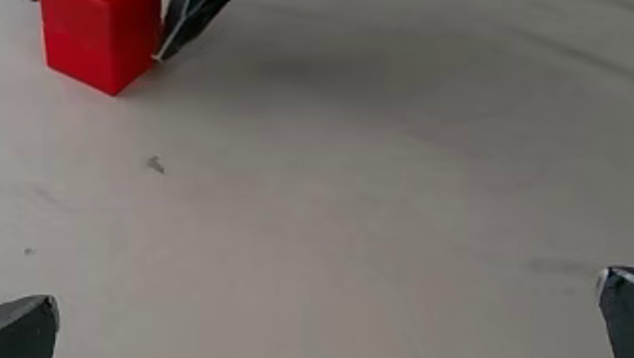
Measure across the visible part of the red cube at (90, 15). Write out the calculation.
Physical size: about 3.8 cm
Opposite edges: (42, 15), (158, 15)
Size in pixels = 158 - 42 = 116 px
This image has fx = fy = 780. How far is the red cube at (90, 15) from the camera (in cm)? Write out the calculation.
Distance = focal length * physical size / size in pixels = 780 * 3.8 / 116 = 25.6 cm
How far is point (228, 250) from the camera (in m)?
0.22
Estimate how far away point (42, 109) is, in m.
0.24
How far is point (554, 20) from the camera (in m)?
0.32
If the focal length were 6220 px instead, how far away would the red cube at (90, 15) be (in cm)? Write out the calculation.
Distance = focal length * physical size / size in pixels = 6220 * 3.8 / 116 = 203.8 cm
